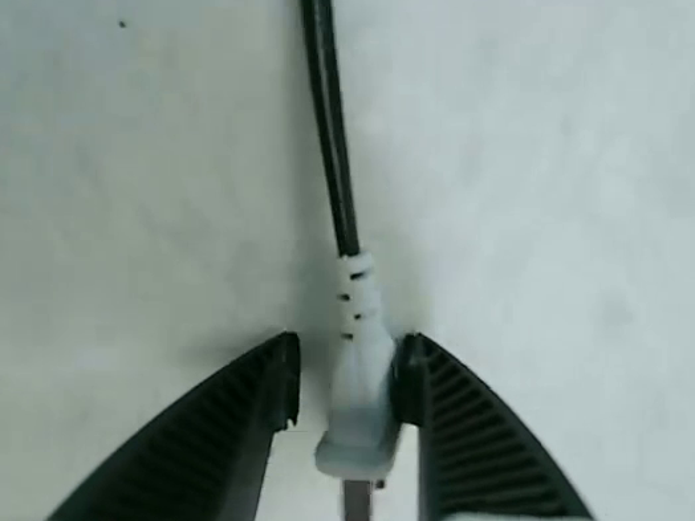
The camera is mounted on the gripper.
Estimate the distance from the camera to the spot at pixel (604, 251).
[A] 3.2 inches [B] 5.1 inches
B
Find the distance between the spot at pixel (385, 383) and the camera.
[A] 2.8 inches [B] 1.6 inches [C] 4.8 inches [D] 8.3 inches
C
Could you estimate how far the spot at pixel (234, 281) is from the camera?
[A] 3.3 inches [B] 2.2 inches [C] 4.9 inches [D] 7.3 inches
C
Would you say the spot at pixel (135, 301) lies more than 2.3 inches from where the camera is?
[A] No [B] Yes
B
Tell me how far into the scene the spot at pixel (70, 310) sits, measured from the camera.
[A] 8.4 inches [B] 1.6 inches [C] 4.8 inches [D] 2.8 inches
C
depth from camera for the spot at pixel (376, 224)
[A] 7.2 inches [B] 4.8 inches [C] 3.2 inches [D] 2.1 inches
B
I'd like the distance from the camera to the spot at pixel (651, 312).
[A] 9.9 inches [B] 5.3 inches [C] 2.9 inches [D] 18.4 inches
B
